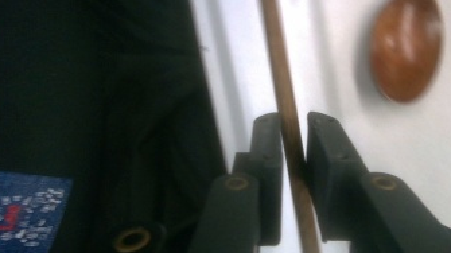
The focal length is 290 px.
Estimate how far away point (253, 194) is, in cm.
6.7
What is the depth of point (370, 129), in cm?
17.2
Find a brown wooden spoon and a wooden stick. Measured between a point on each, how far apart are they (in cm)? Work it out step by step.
Brown wooden spoon: pixel (407, 30), depth: about 15.5 cm
Wooden stick: pixel (296, 162), depth: about 9.2 cm
Difference across the image: about 8.9 cm
Depth difference = 15.5 - 9.2 = 6.3 cm
Total distance = sqrt(difference across the image^2 + depth difference^2) = sqrt(8.9^2 + 6.3^2) = 10.9 cm
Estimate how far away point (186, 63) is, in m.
0.21
